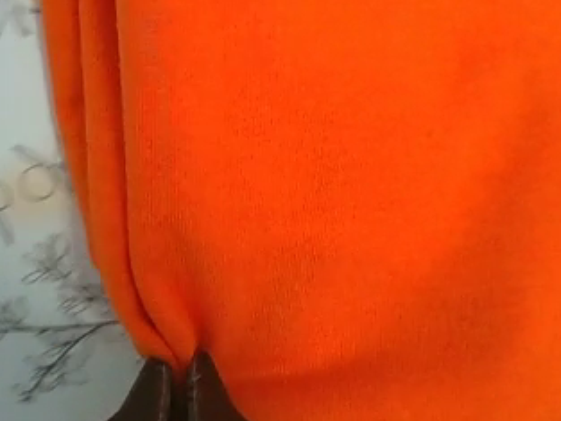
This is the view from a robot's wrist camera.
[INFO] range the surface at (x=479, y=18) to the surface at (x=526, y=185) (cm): 4.3
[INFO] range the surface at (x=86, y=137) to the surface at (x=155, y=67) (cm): 1.9
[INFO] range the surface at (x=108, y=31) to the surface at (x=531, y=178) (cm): 11.2
